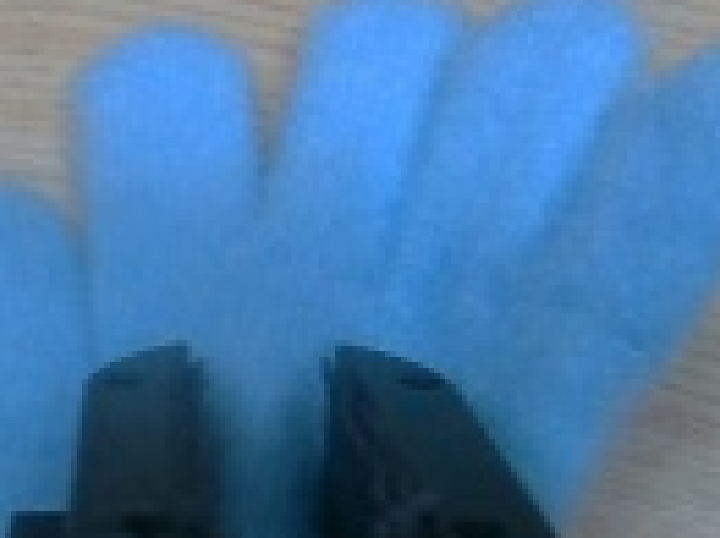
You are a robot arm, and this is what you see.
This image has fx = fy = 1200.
Would you say the light blue glove at <354, 156> or the point at <381, 425> is farther from the camera?

the light blue glove at <354, 156>

Would you say the point at <684, 118> or the point at <403, 452> is farther from the camera?

the point at <684, 118>

Would you say the point at <579, 63> or the point at <530, 447> is farther from the camera?

the point at <579, 63>

What's the distance to the point at <316, 496> from the camera position in m?

0.10 m

